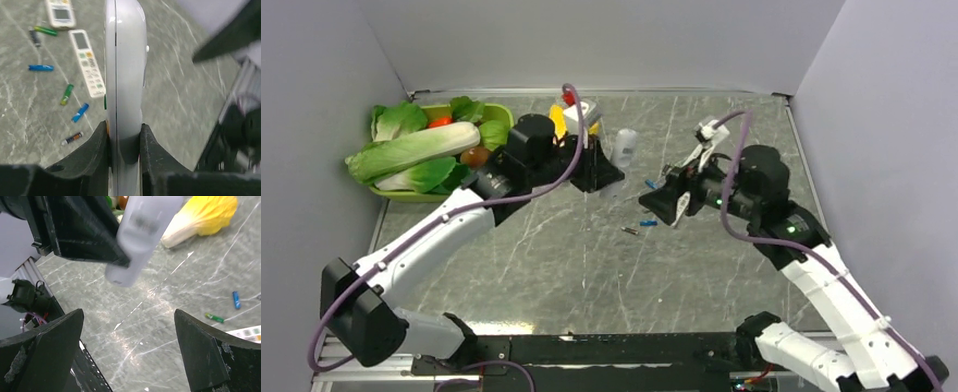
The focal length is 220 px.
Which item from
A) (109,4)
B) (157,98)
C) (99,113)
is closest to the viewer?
(109,4)

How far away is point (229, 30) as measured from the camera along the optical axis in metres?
0.171

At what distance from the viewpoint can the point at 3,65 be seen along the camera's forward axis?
400mm

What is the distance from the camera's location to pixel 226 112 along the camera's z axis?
0.572 m

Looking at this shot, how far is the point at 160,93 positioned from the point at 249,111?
0.193 metres

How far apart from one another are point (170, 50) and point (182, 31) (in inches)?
3.37

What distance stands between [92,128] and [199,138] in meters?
0.255

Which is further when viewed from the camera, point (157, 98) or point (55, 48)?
point (157, 98)

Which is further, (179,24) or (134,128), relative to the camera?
(179,24)

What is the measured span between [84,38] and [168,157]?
1.358 feet

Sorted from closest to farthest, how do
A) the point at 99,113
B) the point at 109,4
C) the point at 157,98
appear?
the point at 109,4, the point at 99,113, the point at 157,98

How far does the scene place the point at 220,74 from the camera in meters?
0.618

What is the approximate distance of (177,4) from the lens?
2.113 ft

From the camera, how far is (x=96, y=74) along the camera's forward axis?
445 mm

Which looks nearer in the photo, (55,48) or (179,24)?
(55,48)

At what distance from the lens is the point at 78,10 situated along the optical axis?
501mm

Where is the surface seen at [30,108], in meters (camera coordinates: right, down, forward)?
(-0.176, 0.018, 0.394)

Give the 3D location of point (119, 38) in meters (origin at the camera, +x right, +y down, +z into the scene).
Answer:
(-0.004, -0.025, 0.092)

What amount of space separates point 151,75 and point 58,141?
0.254m

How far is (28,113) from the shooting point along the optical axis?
0.390 m

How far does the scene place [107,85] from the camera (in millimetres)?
104

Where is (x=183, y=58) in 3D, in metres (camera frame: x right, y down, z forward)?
(0.140, -0.103, 0.581)

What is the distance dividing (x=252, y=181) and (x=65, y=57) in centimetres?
45.3
